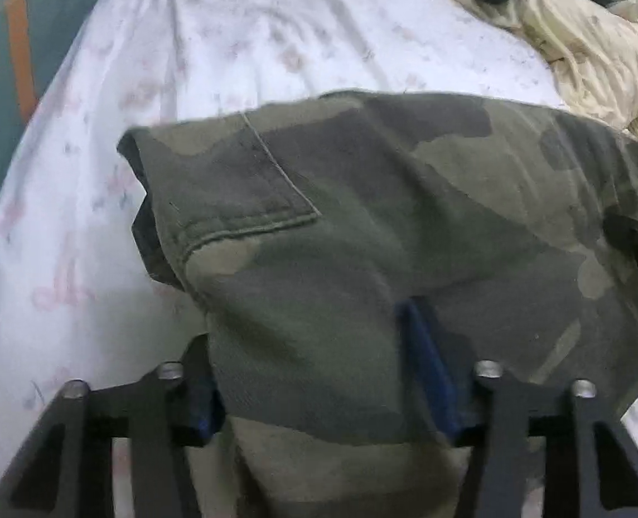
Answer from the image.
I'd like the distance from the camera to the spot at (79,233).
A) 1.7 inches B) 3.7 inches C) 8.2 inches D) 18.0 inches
C) 8.2 inches
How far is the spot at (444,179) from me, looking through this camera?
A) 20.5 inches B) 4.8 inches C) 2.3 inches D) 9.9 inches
B) 4.8 inches
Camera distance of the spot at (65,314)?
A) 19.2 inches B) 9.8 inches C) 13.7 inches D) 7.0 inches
D) 7.0 inches
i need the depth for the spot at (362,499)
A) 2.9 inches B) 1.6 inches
A) 2.9 inches
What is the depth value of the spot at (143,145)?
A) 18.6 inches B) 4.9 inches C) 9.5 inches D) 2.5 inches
B) 4.9 inches
